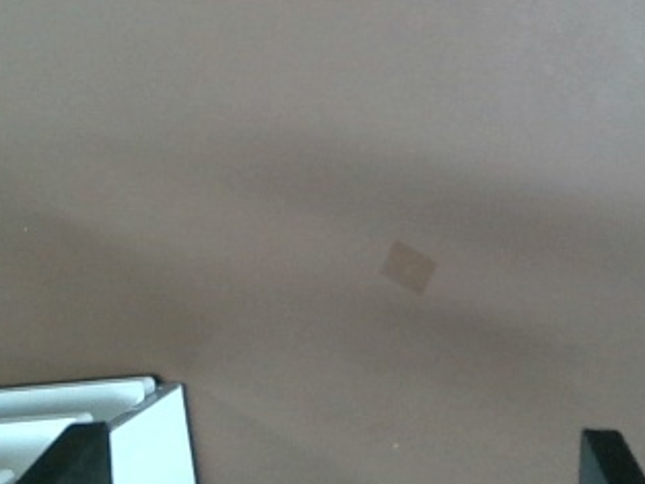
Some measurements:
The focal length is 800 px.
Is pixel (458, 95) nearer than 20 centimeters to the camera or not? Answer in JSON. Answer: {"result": false}
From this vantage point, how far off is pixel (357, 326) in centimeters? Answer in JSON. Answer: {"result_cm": 51.2}
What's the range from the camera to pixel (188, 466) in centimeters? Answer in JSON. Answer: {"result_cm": 54.9}
